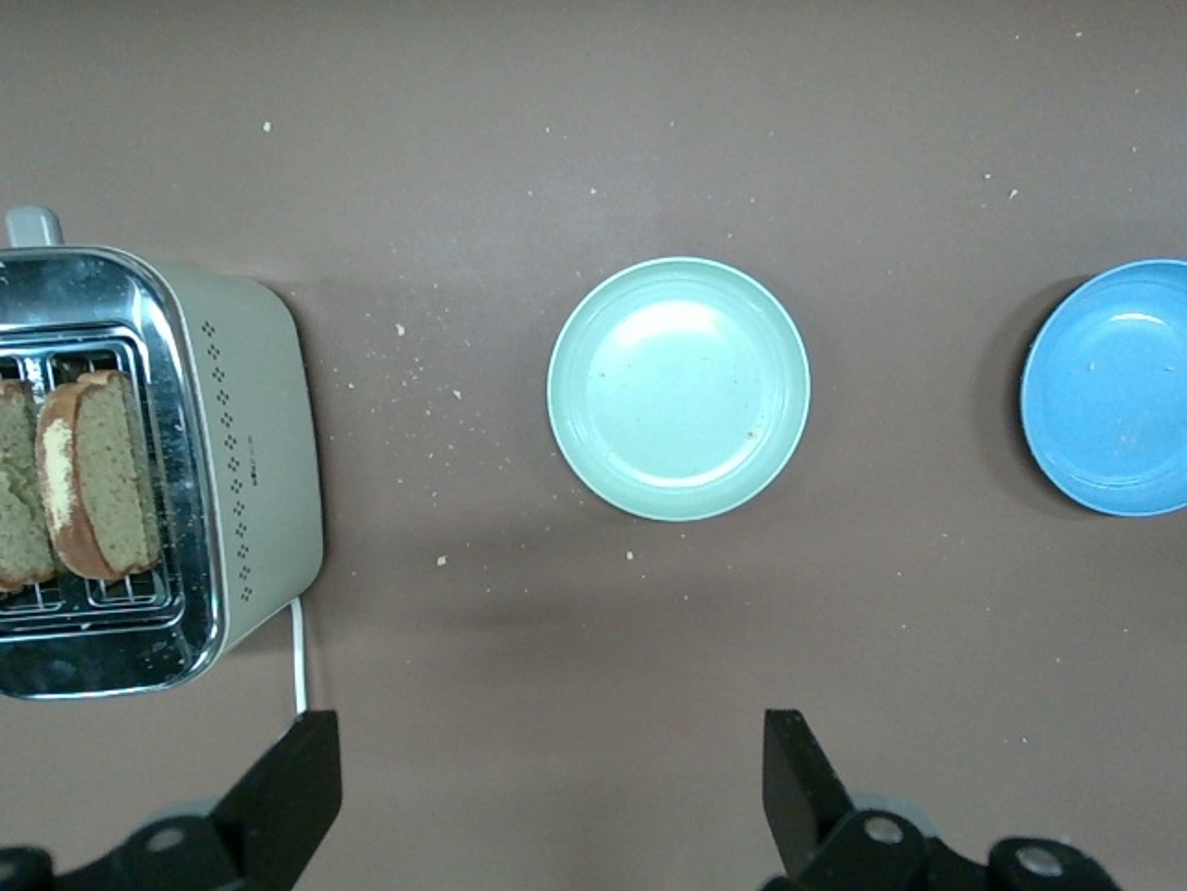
1. Suppose the toaster gets nudged to the left in the picture; would it end up more centred?
no
2. After a horizontal flip (left swapped with right), which half of the image would the toaster be in, left or right?
right
